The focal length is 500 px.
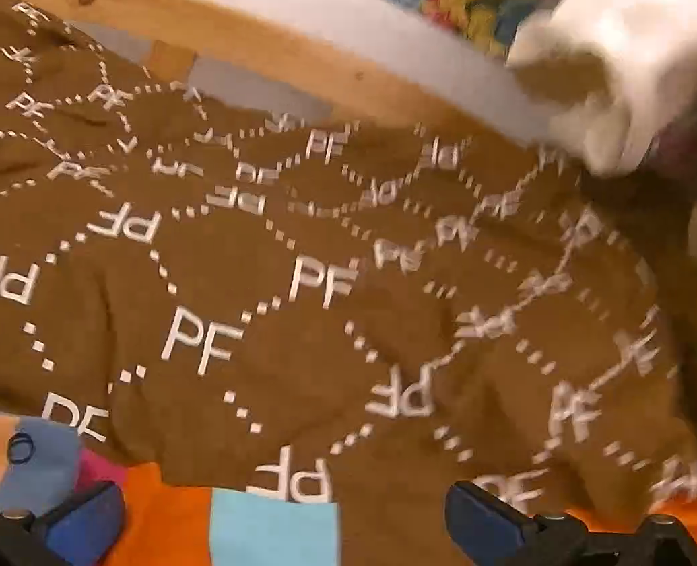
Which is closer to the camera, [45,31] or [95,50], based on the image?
[45,31]

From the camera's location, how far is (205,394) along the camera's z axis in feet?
0.65

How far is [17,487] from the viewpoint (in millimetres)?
121

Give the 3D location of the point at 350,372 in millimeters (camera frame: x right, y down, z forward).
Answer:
(1, 42, 235)

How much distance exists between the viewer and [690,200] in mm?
391

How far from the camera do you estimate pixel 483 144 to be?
1.362 feet

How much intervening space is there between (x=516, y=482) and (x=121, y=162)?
0.971 feet

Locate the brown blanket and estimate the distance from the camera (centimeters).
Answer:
(244, 278), 23.9 centimeters

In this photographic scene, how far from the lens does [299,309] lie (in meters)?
0.24

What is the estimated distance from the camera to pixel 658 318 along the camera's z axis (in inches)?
10.72

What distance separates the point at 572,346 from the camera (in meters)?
0.25

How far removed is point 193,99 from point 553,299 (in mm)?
345

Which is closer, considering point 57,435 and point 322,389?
point 57,435

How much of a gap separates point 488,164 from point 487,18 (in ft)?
0.86

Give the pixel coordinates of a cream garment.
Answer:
(670, 48)

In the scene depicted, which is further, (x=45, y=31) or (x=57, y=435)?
(x=45, y=31)

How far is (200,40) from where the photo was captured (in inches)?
17.33

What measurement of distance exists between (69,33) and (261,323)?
37.1cm

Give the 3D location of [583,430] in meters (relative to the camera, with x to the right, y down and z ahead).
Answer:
(0.117, 0.067, 0.219)

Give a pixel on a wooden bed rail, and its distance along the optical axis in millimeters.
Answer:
[279, 48], 456 millimeters
